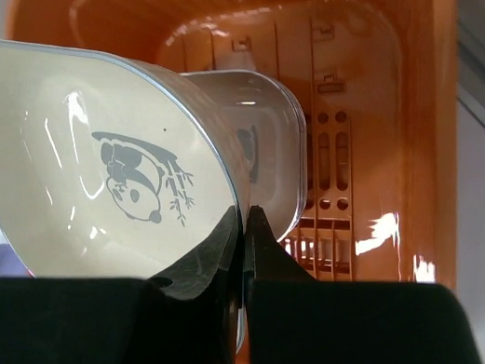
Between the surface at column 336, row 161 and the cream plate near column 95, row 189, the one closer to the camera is the cream plate near column 95, row 189.
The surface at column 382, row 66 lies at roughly 28.9 centimeters from the camera.
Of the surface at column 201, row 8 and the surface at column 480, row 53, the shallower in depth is the surface at column 480, row 53.
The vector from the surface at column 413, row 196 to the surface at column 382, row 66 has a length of 10.8 centimeters.
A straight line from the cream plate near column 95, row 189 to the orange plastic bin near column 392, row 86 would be 23.4 centimeters long.
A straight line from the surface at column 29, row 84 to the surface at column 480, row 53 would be 31.7 centimeters long.
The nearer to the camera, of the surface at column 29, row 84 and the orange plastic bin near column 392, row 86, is the surface at column 29, row 84.
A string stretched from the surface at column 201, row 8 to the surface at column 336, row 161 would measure 18.3 centimeters.
